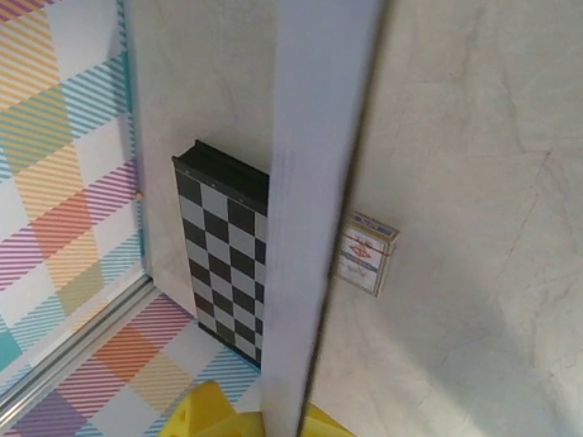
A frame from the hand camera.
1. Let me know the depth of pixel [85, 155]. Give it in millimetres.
Approximately 652 millimetres.
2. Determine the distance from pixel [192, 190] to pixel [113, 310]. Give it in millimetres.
Approximately 461 millimetres.
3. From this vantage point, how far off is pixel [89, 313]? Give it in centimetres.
Approximately 88.4 centimetres.
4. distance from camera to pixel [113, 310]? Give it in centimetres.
Approximately 93.4 centimetres.
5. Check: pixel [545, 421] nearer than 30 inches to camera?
Yes.
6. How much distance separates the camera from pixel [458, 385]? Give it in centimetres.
Approximately 57.4 centimetres.
